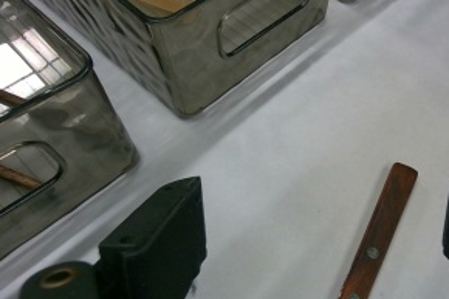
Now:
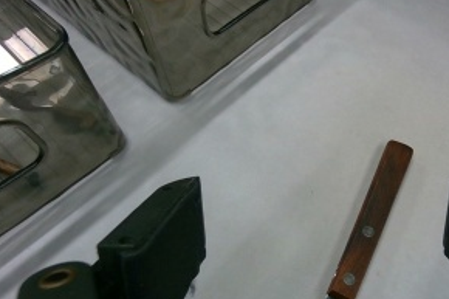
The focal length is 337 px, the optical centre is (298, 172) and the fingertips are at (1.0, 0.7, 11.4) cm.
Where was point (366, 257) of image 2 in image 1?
[370, 278]
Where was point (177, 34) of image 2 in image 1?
[193, 55]
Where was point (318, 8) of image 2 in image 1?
[327, 29]
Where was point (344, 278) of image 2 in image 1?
[349, 298]
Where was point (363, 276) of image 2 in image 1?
[367, 296]
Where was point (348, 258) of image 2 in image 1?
[353, 279]
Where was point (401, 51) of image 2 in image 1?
[408, 74]
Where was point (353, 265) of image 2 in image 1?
[358, 286]
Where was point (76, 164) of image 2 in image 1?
[91, 180]
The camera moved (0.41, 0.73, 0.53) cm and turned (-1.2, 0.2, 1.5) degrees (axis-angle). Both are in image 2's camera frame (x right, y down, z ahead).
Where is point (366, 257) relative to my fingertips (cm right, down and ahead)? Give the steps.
Same point in image 1: (370, 278)
Lens distortion: small
With the camera's turn undone = (370, 278) rotated by (1.2, -0.2, -1.5) degrees = (371, 268)
Shift in y = 268 − 257 = 11 px
Pixels from centre = 268 − 172 = 96 px
Depth = (focal length × move down − pixels from centre × move ahead) / shift = (337 × 0.73 − 96 × 0.53) / 11 = (246.01 − 50.88) / 11 = 195.13 / 11 = 17.7 cm
Right of the camera = (x − centre x) × depth / focal length = (366 − 298) × 17.7 / 337 = 3.6 cm
Down from the camera = (y − centre y) × depth / focal length = (257 − 172) × 17.7 / 337 = 4.5 cm
Offset = (right, down, depth) − fingertips = (3.6, 4.5, 17.7) − (1.0, 0.7, 11.4) = (2.6, 3.8, 6.3) cm
Between the fingers? no
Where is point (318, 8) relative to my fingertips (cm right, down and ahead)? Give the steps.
Same point in image 1: (327, 29)
Lens distortion: small
With the camera's turn undone = (327, 29) rotated by (1.2, -0.2, -1.5) degrees = (322, 20)
Shift in y = 20 − 8 = 12 px
Pixels from centre = 20 − 172 = -152 px
Depth = (focal length × move down − pixels from centre × move ahead) / shift = (337 × 0.73 − (-152) × 0.53) / 12 = (246.01 − (-80.56)) / 12 = 326.57 / 12 = 27.2 cm
Right of the camera = (x − centre x) × depth / focal length = (318 − 298) × 27.2 / 337 = 1.6 cm
Down from the camera = (y − centre y) × depth / focal length = (8 − 172) × 27.2 / 337 = -13.2 cm
Offset = (right, down, depth) − fingertips = (1.6, -13.2, 27.2) − (1.0, 0.7, 11.4) = (0.6, -13.9, 15.8) cm
Between the fingers? no
